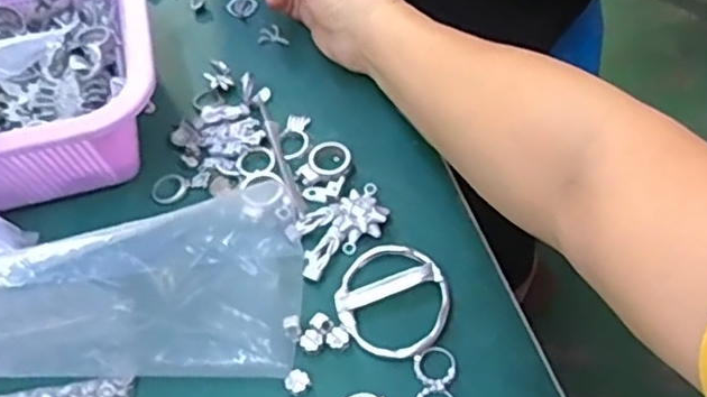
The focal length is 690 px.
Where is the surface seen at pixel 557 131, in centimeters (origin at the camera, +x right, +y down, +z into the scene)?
(9.3, -3.1, 30.6)

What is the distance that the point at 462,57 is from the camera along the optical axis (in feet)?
1.255

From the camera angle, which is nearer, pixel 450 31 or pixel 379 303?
pixel 379 303

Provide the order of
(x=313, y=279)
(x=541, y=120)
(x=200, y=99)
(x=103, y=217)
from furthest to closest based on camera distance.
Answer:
(x=200, y=99), (x=103, y=217), (x=313, y=279), (x=541, y=120)

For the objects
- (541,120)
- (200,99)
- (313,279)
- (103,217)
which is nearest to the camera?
(541,120)

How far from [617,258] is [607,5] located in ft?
4.828

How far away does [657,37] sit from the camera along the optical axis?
141.5 cm

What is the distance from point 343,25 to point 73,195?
0.628ft

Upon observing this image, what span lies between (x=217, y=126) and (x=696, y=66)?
1273 millimetres

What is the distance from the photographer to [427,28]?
41.7 centimetres

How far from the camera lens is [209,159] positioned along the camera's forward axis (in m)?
0.443

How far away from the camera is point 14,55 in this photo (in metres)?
0.465

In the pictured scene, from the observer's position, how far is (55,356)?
0.352 meters

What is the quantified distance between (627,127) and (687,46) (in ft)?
4.275

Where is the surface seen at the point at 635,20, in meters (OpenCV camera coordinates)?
(0.660, -0.420, 1.546)

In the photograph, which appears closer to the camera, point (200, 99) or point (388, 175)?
point (388, 175)

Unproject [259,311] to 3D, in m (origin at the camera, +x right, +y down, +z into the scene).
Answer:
(-0.048, 0.059, 0.370)

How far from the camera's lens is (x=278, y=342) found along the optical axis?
35.9 cm

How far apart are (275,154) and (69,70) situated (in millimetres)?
140

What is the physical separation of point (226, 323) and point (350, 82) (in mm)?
187

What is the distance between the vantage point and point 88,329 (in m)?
0.359

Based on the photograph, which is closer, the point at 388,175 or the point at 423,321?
the point at 423,321

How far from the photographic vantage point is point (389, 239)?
0.399 m
